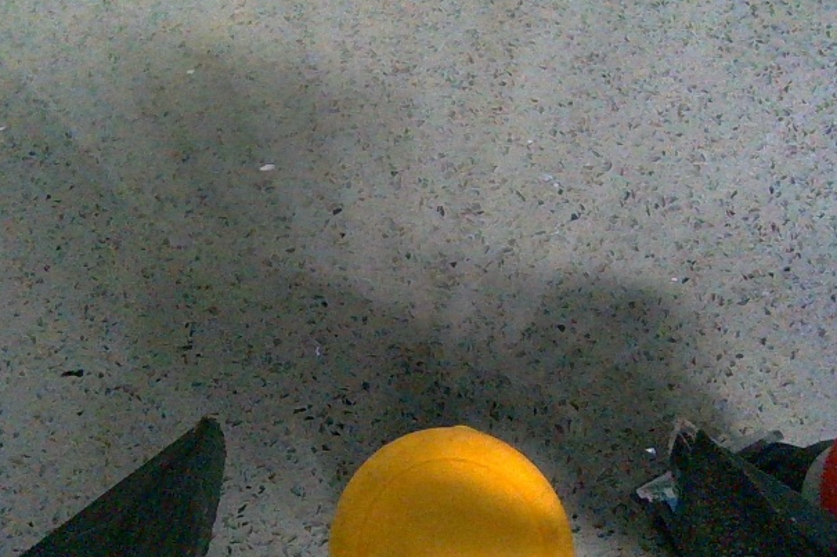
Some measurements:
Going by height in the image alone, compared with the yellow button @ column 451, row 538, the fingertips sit higher.
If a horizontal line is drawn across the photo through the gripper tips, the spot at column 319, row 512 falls below it.
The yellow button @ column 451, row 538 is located 0.9 in from the end effector's fingertips.
